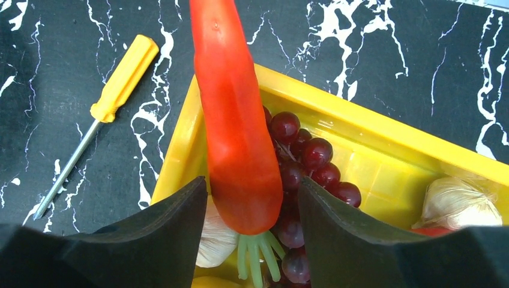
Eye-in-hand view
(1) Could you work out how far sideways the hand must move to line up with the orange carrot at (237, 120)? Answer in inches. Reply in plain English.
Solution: Lining my fingers up with the orange carrot takes a sideways move of 0.2 inches left.
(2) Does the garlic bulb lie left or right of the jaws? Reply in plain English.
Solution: Relative to the gripper, the garlic bulb is on the right.
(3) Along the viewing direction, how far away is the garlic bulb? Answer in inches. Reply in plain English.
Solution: Seen from the camera, the garlic bulb lies at a depth of 6.9 inches.
